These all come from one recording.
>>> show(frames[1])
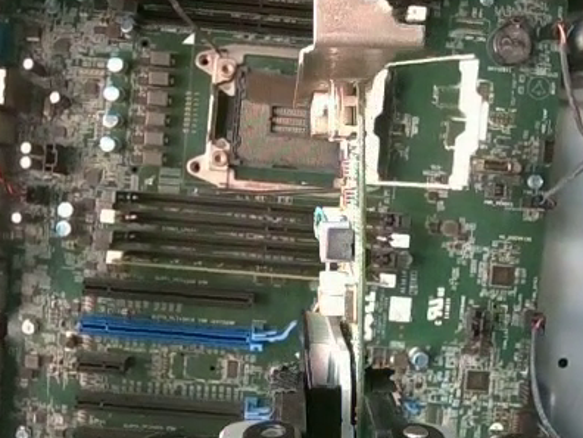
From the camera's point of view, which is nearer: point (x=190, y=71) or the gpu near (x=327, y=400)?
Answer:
gpu near (x=327, y=400)
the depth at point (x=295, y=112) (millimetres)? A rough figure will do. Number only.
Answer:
305
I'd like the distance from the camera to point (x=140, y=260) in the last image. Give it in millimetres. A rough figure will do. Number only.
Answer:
287
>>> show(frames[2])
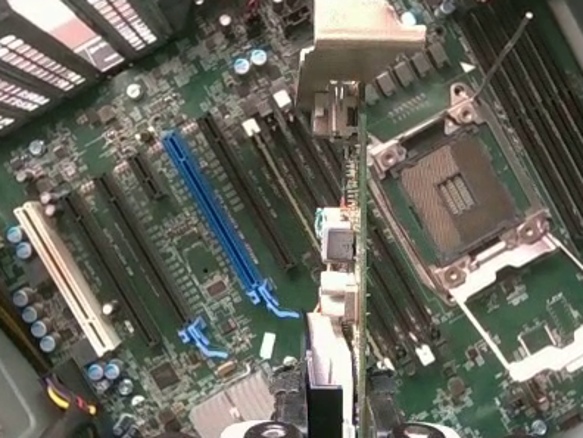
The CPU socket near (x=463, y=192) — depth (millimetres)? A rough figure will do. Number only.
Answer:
305
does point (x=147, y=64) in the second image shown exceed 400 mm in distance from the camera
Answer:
No.
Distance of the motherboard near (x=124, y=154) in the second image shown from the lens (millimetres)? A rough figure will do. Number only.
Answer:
304
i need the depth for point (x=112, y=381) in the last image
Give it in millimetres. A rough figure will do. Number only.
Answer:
306
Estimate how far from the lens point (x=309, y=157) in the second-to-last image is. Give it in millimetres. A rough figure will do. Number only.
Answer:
306
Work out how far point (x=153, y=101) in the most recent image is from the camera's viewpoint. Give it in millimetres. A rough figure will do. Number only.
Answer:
304
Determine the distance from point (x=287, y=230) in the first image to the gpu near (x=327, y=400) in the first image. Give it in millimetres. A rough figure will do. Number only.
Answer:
175
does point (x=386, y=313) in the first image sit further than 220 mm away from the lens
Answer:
Yes.
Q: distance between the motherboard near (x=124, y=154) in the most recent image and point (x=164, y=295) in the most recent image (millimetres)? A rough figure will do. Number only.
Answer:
77
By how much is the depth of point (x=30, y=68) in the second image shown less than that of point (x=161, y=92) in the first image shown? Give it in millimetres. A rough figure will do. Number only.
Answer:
58
